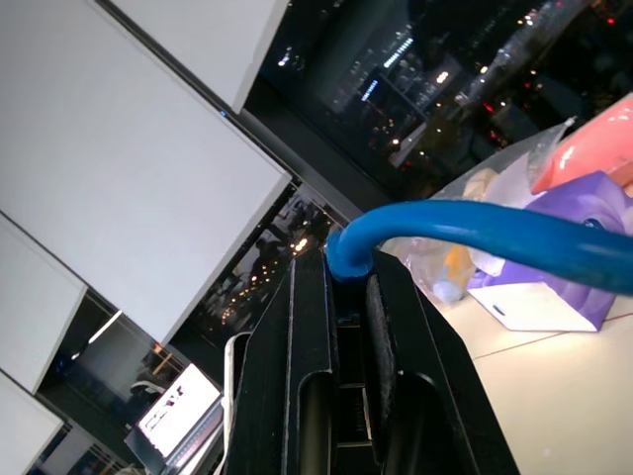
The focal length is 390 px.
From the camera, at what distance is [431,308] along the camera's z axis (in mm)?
68

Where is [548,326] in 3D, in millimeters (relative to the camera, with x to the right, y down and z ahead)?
(204, 76, 333)

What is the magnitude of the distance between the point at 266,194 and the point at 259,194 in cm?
2.0

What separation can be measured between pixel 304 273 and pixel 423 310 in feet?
0.076

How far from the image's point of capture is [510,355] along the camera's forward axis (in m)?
0.364

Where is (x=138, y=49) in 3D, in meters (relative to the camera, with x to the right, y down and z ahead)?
(-0.416, -0.451, 0.932)

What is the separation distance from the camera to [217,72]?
890mm

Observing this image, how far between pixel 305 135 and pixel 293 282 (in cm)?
113.5

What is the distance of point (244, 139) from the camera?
3.129ft

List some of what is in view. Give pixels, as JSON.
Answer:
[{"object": "blue Ethernet cable", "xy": [475, 233]}]

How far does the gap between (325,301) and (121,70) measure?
110.6cm

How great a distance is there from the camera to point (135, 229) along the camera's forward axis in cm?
121.6

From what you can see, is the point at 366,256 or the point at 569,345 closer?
the point at 366,256

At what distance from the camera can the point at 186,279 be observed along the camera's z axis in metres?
1.256

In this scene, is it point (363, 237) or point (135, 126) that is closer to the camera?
point (363, 237)

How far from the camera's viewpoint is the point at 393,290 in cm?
7.1

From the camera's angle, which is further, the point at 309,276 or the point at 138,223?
the point at 138,223

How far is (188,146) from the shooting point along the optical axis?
3.312 feet
